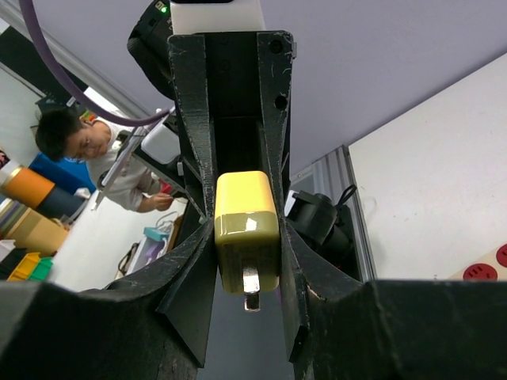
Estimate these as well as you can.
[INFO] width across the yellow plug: 2.5 centimetres
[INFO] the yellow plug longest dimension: 6.1 centimetres
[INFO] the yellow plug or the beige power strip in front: the yellow plug
